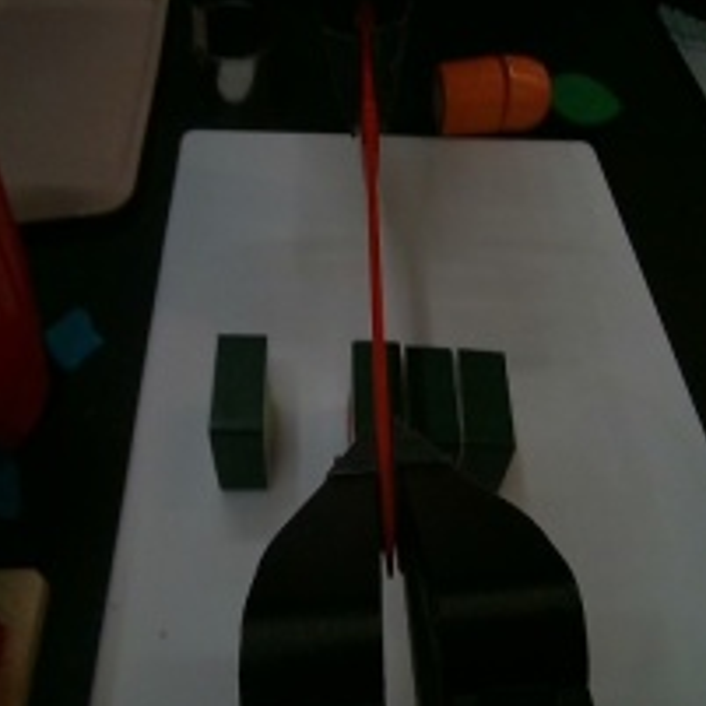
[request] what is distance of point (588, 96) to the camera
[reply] 14.8 in
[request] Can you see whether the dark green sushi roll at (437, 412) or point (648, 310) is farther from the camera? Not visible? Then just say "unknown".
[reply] point (648, 310)
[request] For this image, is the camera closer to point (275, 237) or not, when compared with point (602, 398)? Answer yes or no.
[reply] no
